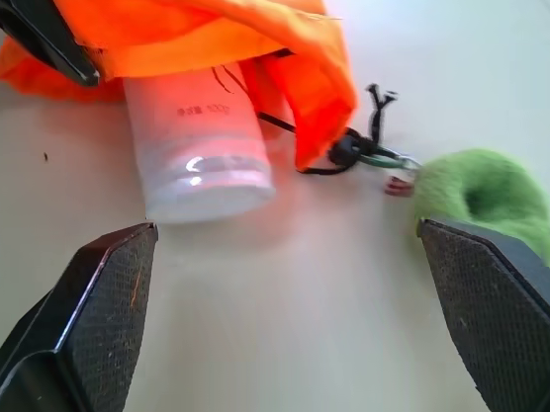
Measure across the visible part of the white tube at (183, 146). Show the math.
Actual size: about 4.4 cm
Edges: (135, 155), (261, 134)
Size in pixels = sqrt((261 - 135)^2 + (155 - 134)^2) = 128 px
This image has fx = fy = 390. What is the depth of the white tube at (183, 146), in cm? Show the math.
Distance = focal length * actual size / size in pixels = 390 * 4.4 / 128 = 13.4 cm
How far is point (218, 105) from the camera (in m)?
0.132
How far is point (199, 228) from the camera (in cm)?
14.0
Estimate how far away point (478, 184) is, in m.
0.139
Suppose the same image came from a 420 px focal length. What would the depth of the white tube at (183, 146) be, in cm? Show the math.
Distance = focal length * actual size / size in pixels = 420 * 4.4 / 128 = 14.4 cm
